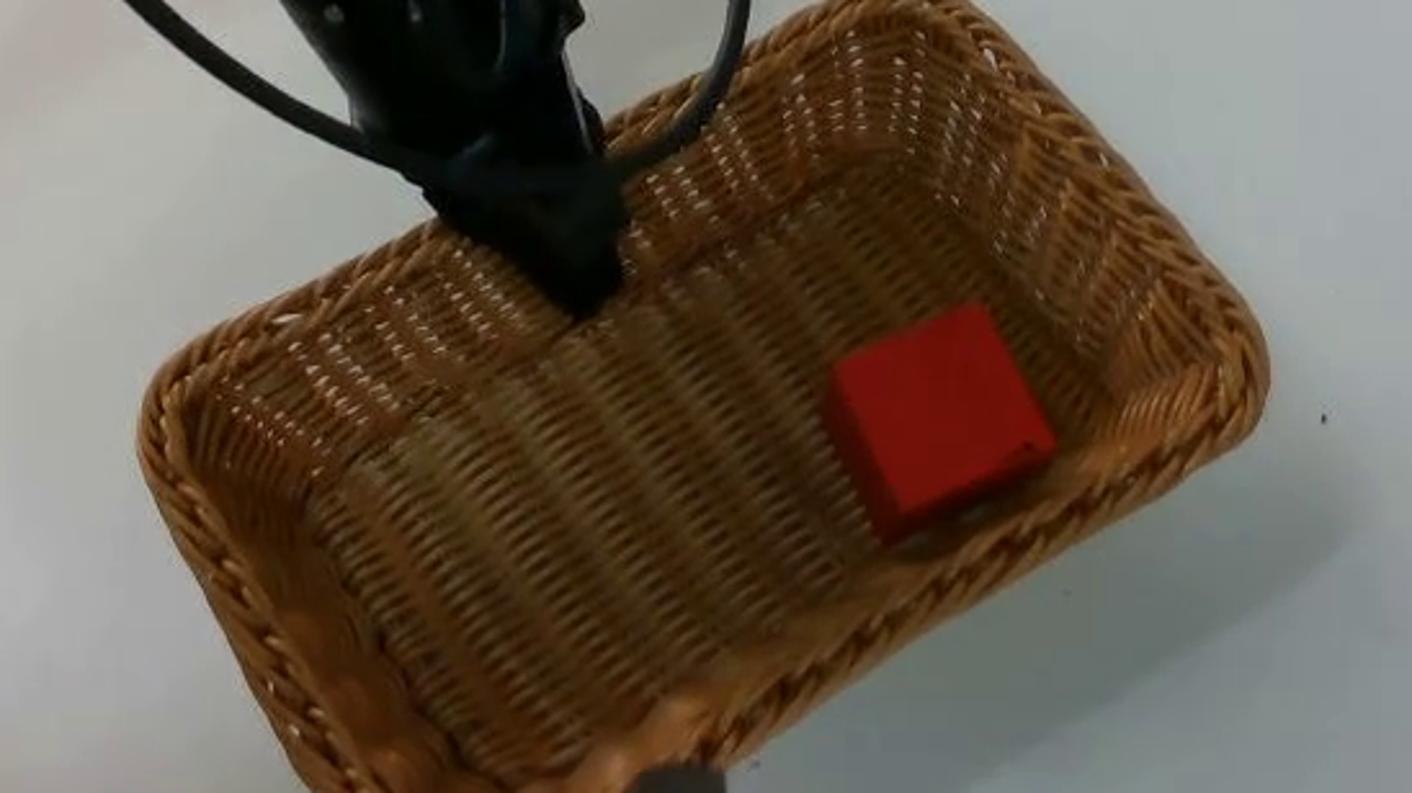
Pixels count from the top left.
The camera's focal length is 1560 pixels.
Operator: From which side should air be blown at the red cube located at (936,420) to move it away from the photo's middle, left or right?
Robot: left
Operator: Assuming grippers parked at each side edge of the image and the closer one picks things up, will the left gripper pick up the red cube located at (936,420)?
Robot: no
